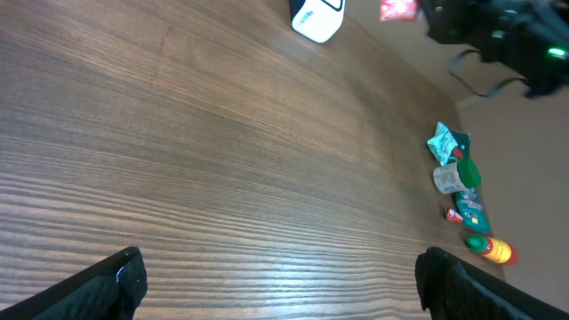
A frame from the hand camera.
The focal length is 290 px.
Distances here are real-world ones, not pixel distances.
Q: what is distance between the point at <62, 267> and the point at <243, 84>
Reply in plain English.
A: About 28.9 centimeters, straight-line.
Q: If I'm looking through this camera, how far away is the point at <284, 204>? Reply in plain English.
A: It's 38.4 centimeters away.
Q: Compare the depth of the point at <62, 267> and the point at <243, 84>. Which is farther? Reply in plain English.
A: I'd go with the point at <243, 84>.
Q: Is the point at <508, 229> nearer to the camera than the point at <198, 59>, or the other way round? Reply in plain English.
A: Pretty sure it's the point at <198, 59>.
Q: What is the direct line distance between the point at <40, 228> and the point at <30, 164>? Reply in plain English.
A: About 5.3 centimeters apart.
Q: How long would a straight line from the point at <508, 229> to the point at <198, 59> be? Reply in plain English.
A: ~87.4 centimeters
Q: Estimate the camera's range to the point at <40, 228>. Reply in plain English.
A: It's roughly 22.3 centimeters from the lens.
